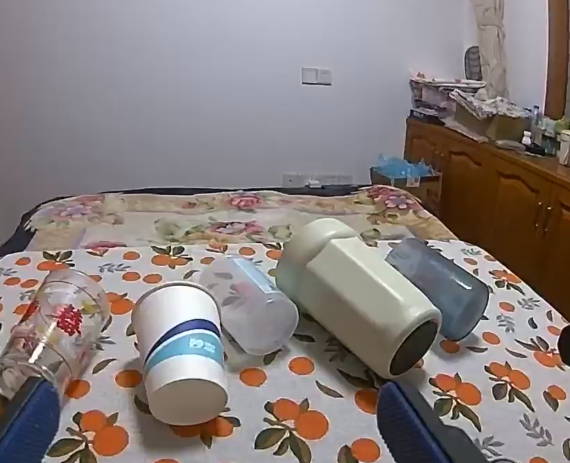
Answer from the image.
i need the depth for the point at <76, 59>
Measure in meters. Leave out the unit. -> 1.859
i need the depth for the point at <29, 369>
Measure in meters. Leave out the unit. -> 0.226
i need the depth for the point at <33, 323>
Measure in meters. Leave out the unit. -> 0.251
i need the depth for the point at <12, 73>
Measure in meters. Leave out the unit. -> 1.774
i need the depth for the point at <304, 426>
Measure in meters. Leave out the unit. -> 0.268
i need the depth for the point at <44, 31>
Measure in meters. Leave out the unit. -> 1.748
